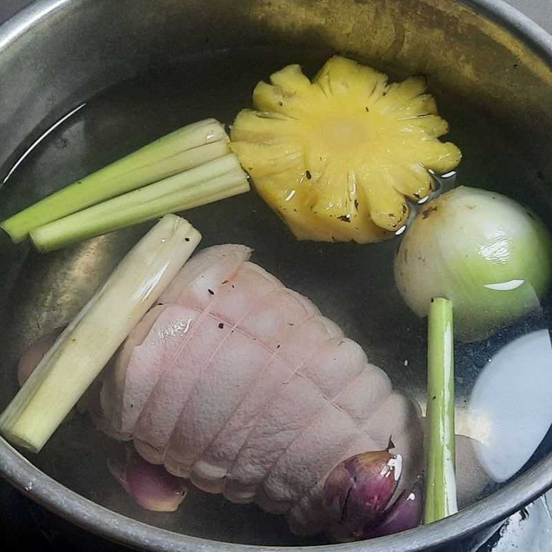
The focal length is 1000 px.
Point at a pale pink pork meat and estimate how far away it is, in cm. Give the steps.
Location: (250, 391)
Endpoints: (129, 336), (419, 466)
Size in the image = sqrt((419 - 129)^2 + (466 - 336)^2) = 318 px
Actual size: about 12.9 cm
Depth = focal length * actual size / size in the image = 1000 * 12.9 / 318 = 40.6 cm
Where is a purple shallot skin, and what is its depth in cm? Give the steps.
Location: (361, 488)
Endpoints: (333, 518), (396, 454)
Size in the image = sqrt((396 - 333)^2 + (518 - 454)^2) = 90 px
Actual size: about 3.5 cm
Depth = focal length * actual size / size in the image = 1000 * 3.5 / 90 = 38.9 cm
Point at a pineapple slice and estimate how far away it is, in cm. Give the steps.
Location: (342, 149)
Endpoints: (232, 139), (458, 161)
Size in the image = sqrt((458 - 232)^2 + (161 - 139)^2) = 227 px
Actual size: about 10.8 cm
Depth = focal length * actual size / size in the image = 1000 * 10.8 / 227 = 47.6 cm
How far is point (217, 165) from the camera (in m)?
0.48
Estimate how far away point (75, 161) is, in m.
0.51
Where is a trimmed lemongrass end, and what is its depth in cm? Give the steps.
Location: (440, 414)
Endpoints: (438, 519), (440, 298)
Size in the image = sqrt((440 - 438)^2 + (519 - 298)^2) = 221 px
Actual size: about 9.2 cm
Depth = focal length * actual size / size in the image = 1000 * 9.2 / 221 = 41.6 cm
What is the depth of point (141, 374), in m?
0.40
